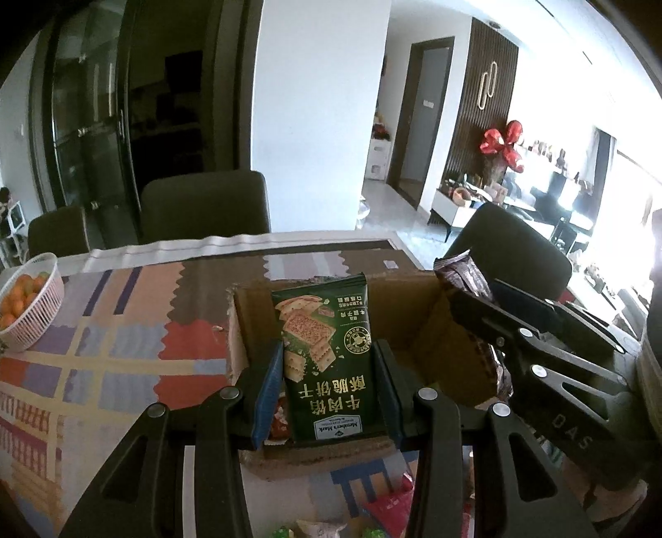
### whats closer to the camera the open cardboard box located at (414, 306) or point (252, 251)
Closer: the open cardboard box located at (414, 306)

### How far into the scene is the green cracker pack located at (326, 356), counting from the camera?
Close to 117 mm.

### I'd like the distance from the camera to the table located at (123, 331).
The camera is 310 mm from the table located at (123, 331).

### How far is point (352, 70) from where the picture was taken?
I'd say 895 mm.

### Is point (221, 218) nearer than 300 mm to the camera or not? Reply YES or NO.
NO

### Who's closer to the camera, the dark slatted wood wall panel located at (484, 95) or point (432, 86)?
The dark slatted wood wall panel located at (484, 95) is closer.

